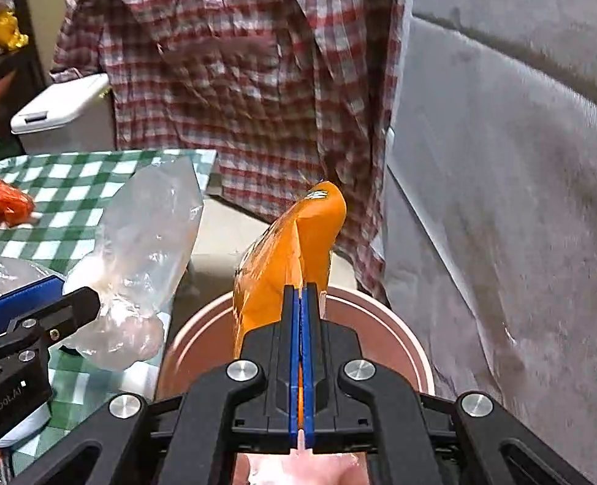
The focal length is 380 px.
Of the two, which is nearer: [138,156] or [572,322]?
[572,322]

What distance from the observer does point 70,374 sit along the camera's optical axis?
0.906 feet

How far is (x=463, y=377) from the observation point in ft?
0.90

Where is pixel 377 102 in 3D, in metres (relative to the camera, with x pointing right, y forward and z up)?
(0.110, 0.490, 0.193)

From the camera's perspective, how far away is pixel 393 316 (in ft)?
1.19

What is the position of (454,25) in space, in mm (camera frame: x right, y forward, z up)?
(131, 256, 177)

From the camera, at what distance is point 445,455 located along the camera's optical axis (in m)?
0.07

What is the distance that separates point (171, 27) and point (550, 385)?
2.717 feet

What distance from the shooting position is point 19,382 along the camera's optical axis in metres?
0.09

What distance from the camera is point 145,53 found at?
29.16 inches

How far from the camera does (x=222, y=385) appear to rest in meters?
0.08

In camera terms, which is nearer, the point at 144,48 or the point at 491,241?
the point at 491,241

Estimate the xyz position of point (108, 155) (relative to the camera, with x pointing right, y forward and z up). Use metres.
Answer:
(-0.301, 0.532, 0.132)

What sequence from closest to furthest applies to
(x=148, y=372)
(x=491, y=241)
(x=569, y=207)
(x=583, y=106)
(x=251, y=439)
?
(x=251, y=439) < (x=583, y=106) < (x=569, y=207) < (x=491, y=241) < (x=148, y=372)

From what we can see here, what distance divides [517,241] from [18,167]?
0.71 m

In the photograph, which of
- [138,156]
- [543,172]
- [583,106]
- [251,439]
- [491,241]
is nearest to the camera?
[251,439]

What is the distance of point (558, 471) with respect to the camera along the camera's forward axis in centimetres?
4.6

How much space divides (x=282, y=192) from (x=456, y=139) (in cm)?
54.6

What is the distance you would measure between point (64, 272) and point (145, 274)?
0.26 metres

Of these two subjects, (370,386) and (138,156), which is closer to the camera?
(370,386)

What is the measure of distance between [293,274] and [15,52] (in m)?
0.95

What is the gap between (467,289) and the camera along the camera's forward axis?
0.28 metres

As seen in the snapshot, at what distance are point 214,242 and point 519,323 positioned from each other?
727 millimetres
